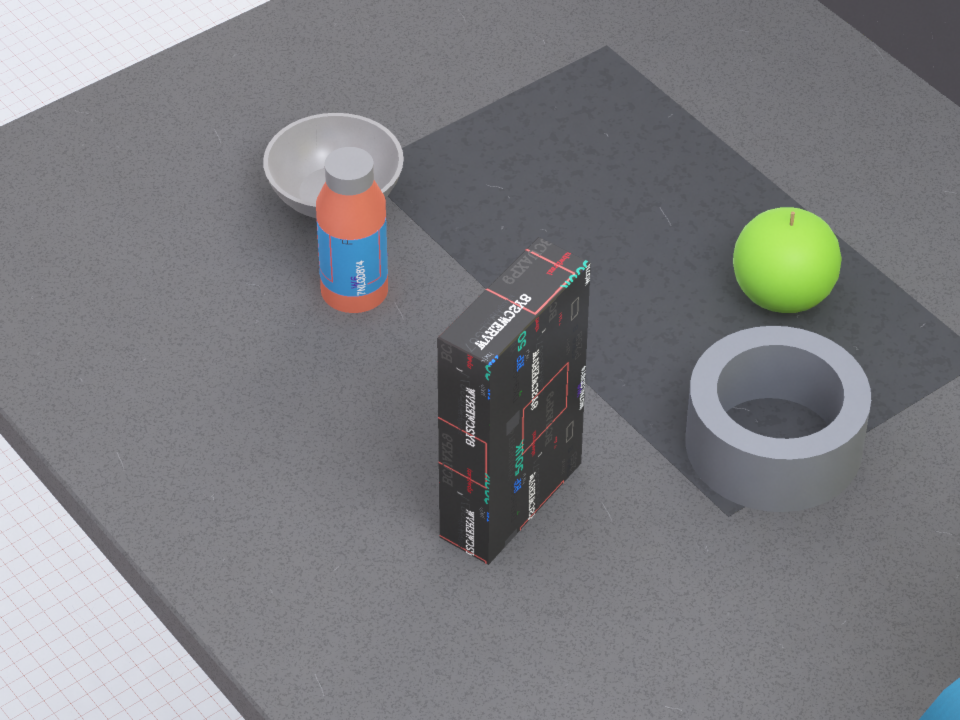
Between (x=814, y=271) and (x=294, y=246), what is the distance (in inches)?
13.40

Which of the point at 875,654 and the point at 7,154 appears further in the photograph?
the point at 7,154

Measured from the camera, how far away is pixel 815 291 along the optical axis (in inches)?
65.65

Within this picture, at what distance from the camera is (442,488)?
153.9 cm

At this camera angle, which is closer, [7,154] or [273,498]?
[273,498]

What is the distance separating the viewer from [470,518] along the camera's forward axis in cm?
154.1

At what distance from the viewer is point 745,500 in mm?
1588

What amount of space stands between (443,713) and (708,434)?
0.768 feet

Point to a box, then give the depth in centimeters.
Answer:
[512, 399], 148.1 centimeters

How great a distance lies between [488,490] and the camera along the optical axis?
151.1 cm

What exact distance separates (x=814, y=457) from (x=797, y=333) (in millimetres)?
99

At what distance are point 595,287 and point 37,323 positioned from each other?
357 millimetres

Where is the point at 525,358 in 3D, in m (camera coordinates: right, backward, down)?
(0.025, -1.471, -0.001)

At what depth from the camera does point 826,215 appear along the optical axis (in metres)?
1.764

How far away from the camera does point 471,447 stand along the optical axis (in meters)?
1.495

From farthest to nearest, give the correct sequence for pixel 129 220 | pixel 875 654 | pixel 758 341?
pixel 129 220 > pixel 758 341 > pixel 875 654

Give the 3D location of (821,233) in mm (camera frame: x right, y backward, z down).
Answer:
(214, -1668, -79)

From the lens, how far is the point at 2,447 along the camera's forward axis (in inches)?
95.80
